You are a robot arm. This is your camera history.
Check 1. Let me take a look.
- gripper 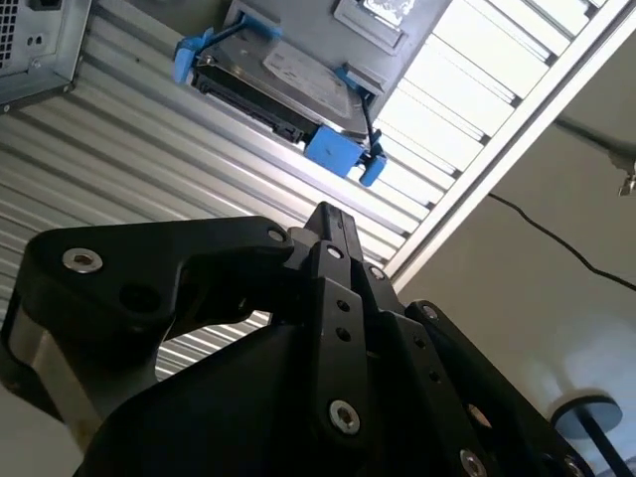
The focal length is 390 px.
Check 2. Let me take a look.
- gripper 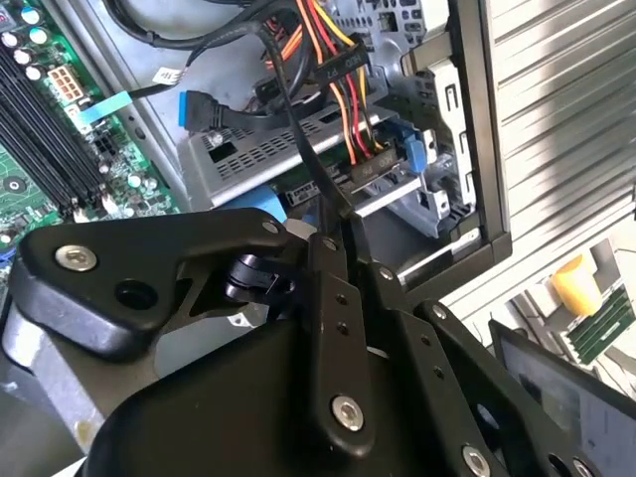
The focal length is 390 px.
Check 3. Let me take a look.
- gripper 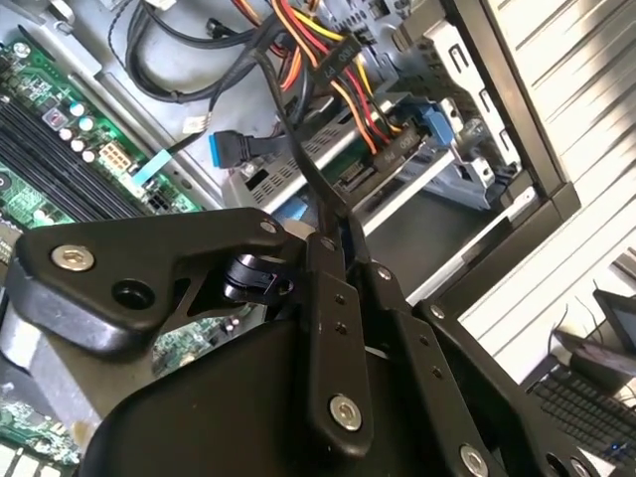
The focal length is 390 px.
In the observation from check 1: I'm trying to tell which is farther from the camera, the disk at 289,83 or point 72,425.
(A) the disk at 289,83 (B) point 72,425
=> (A) the disk at 289,83
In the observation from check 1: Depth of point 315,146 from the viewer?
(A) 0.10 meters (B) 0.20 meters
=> (B) 0.20 meters
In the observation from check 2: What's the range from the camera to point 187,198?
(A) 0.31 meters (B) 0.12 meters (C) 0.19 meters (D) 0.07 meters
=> (A) 0.31 meters
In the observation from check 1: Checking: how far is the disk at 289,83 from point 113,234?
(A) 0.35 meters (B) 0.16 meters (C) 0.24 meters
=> (B) 0.16 meters
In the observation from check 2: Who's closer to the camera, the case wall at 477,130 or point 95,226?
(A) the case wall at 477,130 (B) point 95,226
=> (B) point 95,226
